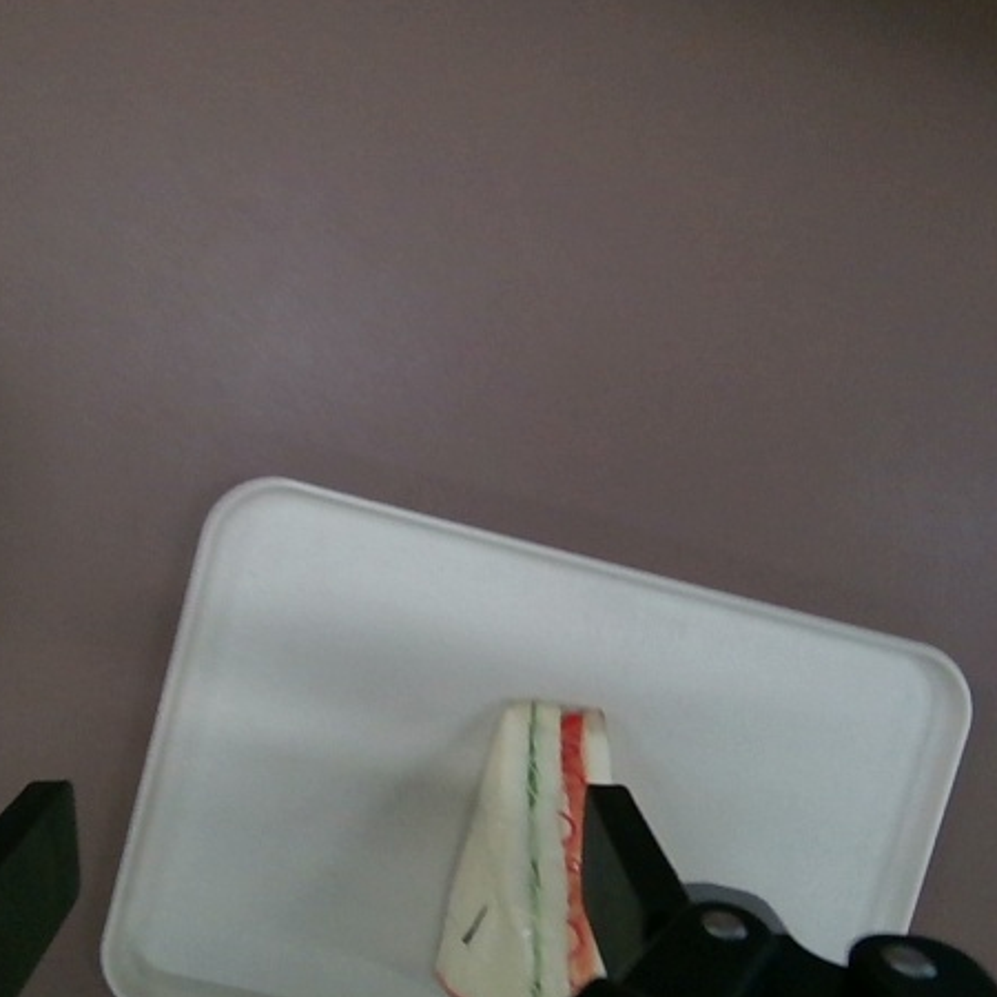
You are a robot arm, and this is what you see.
**Is the arm lined up on the tray at <357, 636>, give or take 0.8 inches? Write 1 for yes and 0 for no.**
0

**How far does the arm still need to advance before the fingertips are even with the tray at <357, 636>? Give it in inches.**
9.4

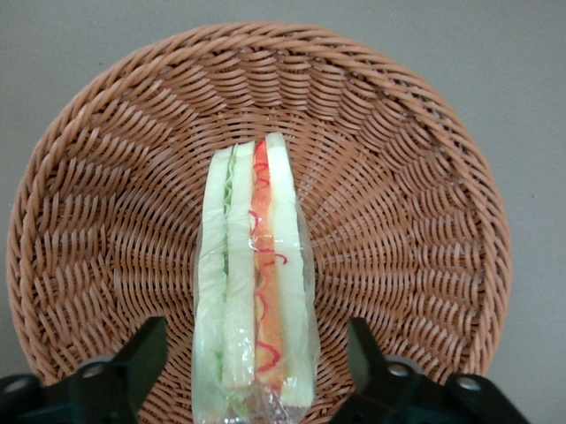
**Is the arm lined up on the basket at <398, 194>, give or take 2 inches? Write 1 for yes and 0 for no.**
0

**How far does the arm still need to advance before the fingertips are even with the basket at <398, 194>? Give it in inches.**
3.1

